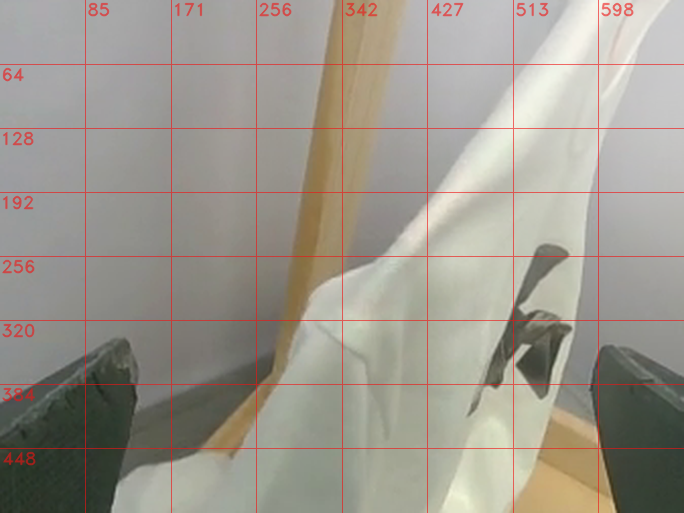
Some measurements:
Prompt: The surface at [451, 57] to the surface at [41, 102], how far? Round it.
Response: Around 31 centimeters.

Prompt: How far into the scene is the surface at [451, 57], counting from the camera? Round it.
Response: Around 61 centimeters.

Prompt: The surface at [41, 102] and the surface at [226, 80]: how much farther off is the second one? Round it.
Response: Around 7 centimeters.

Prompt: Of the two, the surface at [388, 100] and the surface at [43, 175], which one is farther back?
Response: The surface at [388, 100].

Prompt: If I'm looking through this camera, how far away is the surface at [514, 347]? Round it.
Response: Around 46 centimeters.

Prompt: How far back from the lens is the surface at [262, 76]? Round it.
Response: Around 51 centimeters.

